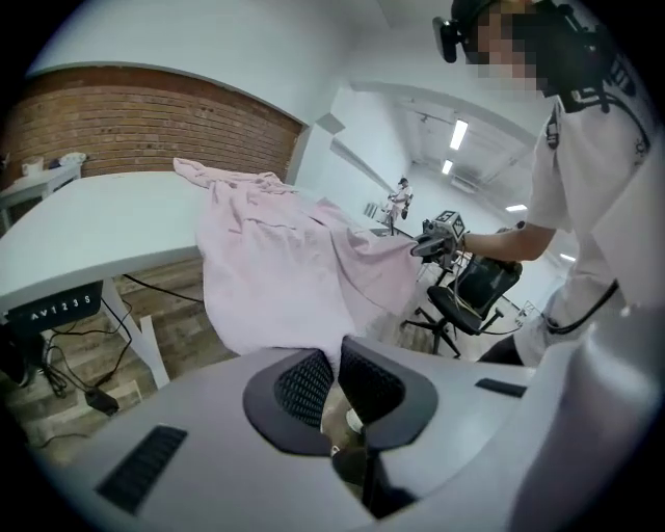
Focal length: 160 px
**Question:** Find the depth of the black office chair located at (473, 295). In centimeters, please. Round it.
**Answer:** The depth is 118 cm.

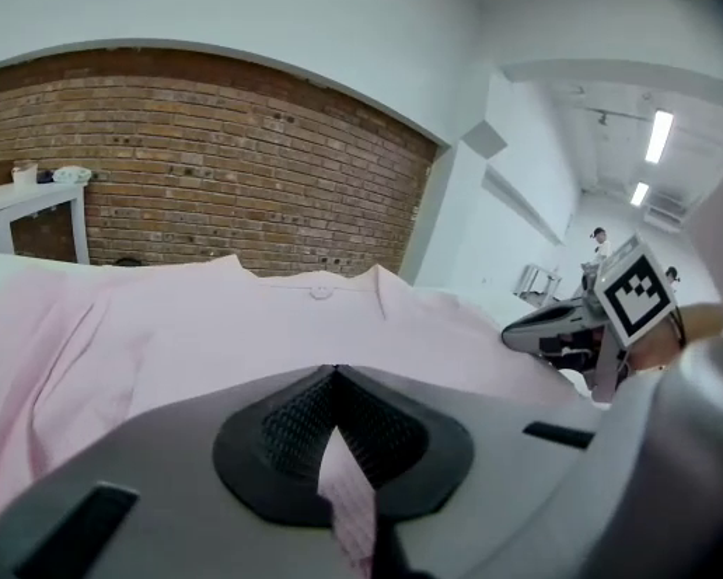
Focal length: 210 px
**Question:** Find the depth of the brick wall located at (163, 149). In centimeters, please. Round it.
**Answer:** The depth is 58 cm.

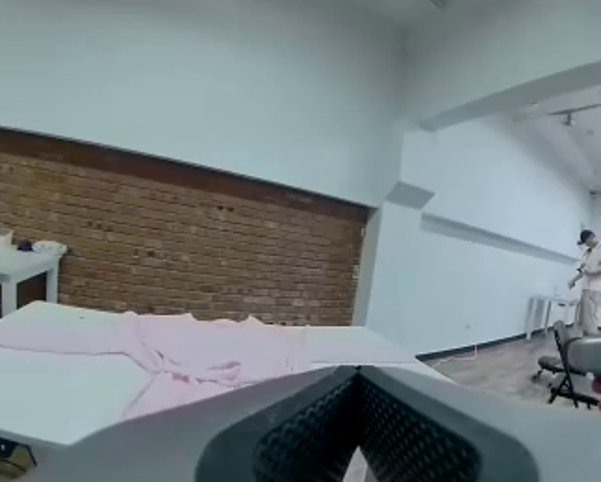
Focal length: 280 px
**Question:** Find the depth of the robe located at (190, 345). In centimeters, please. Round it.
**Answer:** The depth is 70 cm.

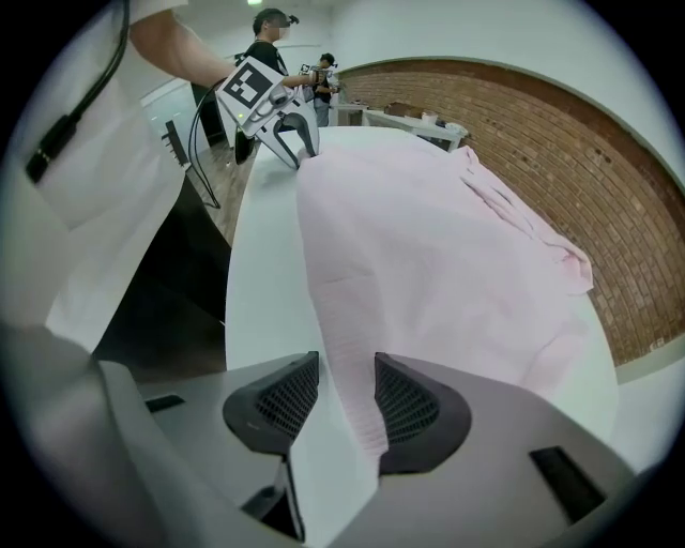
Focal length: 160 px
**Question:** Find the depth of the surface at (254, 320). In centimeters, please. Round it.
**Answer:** The depth is 11 cm.

